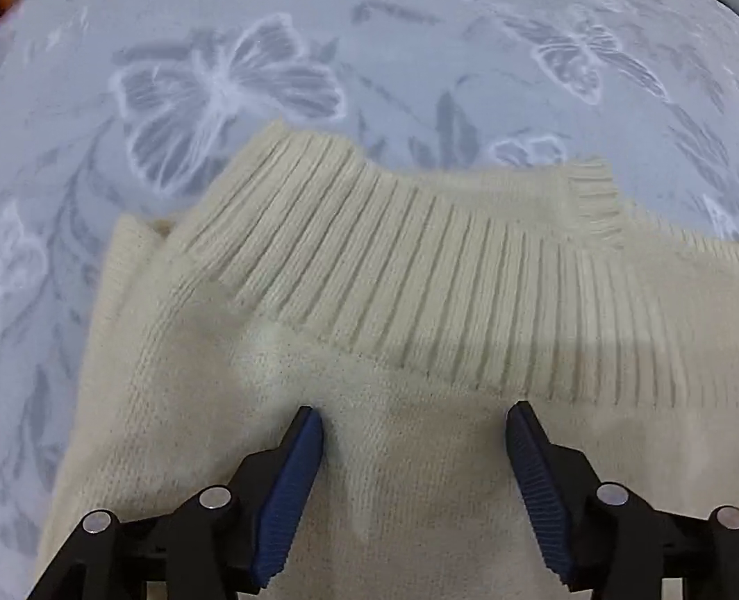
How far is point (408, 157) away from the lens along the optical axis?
0.589 feet

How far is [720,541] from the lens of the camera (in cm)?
4.6

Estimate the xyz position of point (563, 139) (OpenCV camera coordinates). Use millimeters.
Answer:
(102, -87, 199)

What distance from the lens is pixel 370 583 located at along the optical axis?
0.099m

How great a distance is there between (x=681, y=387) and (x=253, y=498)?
0.152 metres

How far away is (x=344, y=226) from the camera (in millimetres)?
138

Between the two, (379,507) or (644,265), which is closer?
(379,507)

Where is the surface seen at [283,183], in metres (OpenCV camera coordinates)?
(-0.030, -0.039, 0.139)

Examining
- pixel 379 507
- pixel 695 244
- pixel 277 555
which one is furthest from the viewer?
pixel 695 244

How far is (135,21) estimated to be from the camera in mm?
215

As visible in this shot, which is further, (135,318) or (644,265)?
(644,265)

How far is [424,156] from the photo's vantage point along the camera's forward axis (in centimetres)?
18.1

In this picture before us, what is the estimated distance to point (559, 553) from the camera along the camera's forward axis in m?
0.063

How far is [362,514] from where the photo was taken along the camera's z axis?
4.24 inches

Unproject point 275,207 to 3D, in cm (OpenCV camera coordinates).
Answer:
(-3.1, -3.0, 13.6)

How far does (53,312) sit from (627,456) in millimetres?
218

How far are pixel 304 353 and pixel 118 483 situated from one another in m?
0.068

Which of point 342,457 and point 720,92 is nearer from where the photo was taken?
point 342,457

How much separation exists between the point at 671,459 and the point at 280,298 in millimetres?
147

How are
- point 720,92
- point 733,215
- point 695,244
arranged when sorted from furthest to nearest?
point 720,92
point 733,215
point 695,244

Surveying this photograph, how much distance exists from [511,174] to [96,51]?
267mm

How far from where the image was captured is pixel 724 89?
281 mm

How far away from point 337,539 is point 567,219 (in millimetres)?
142
